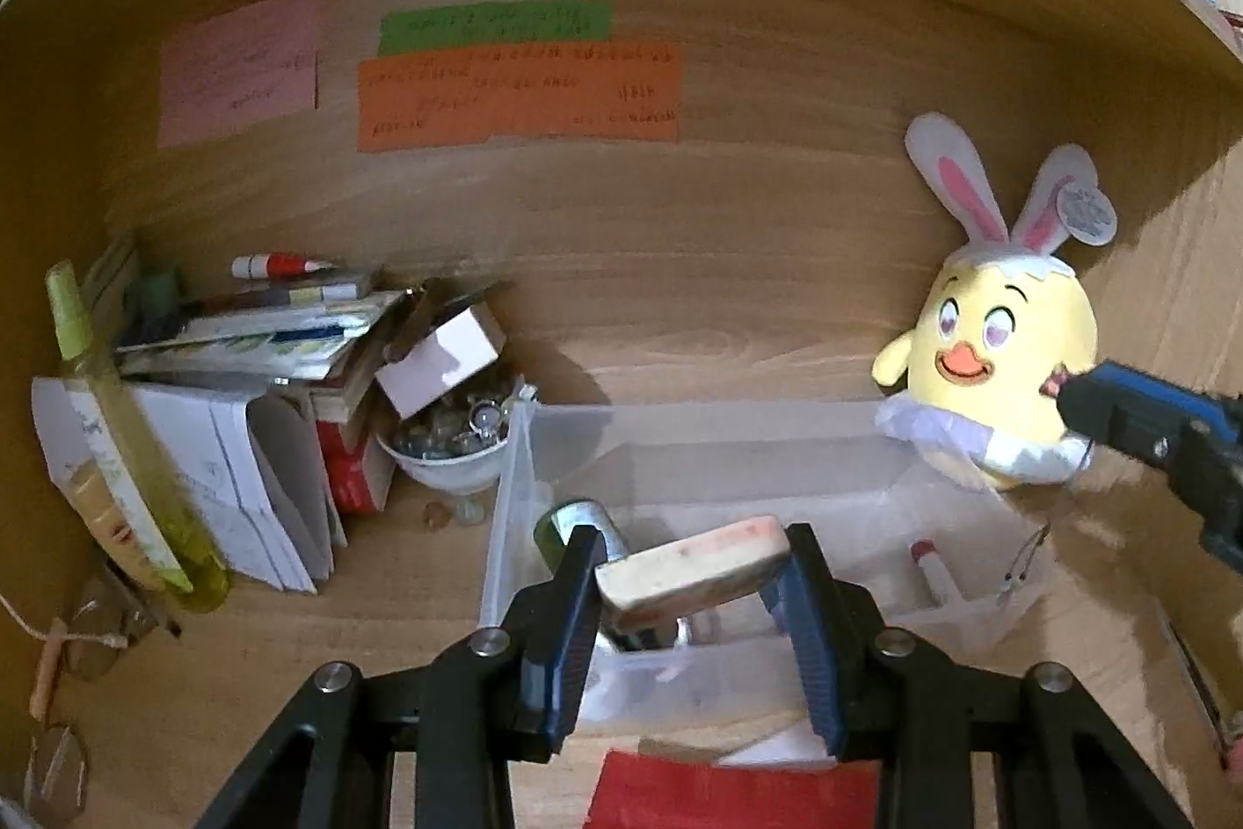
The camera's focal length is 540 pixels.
Q: If this photo were rotated 90 degrees counterclockwise, would the beige eraser block @ (677, 579) be above or below the yellow chick plush?
A: Below.
Q: If each half of the frame held a separate inventory, which half's inventory, right or left, would be missing the yellow chick plush?
A: Left.
Q: A time-of-flight sensor at the camera times light round trips. Which gives the shorter round trip: the beige eraser block @ (677, 579) or the yellow chick plush?
A: The beige eraser block.
Q: Considering only the beige eraser block @ (677, 579) and the yellow chick plush, is the yellow chick plush in the background or the foreground?
A: The background.
